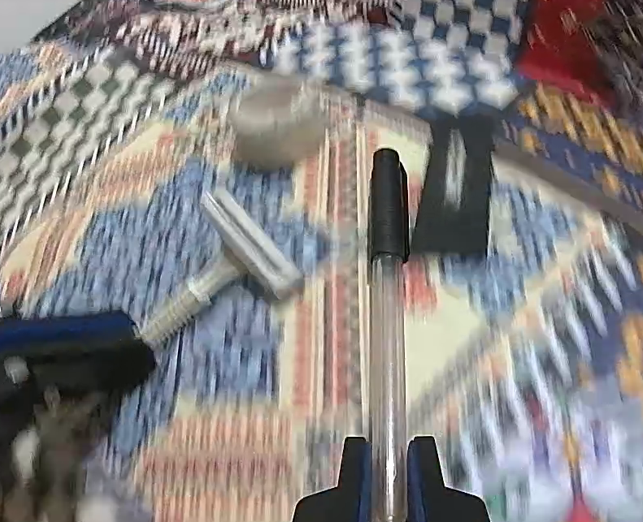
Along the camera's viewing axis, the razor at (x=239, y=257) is 165mm out.
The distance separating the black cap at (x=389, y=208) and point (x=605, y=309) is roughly 77mm.
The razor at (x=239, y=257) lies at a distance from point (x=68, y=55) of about 348mm.
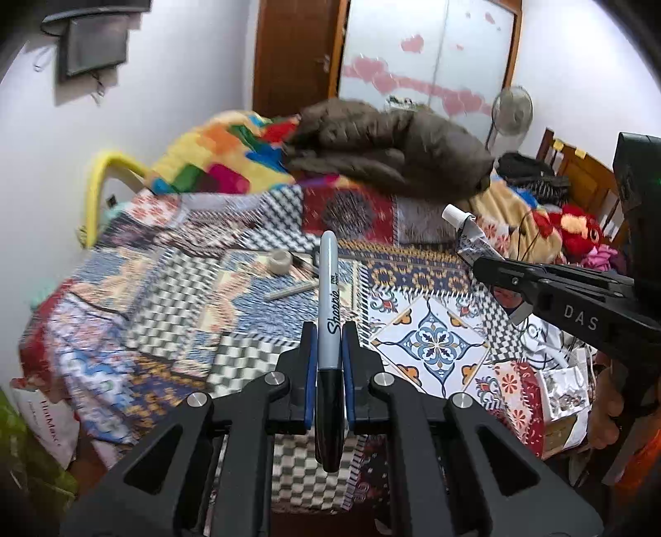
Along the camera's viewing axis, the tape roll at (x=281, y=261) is 393mm out.
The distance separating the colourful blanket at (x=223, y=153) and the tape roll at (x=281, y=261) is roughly 463mm.
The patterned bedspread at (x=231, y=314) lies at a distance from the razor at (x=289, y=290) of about 94mm.
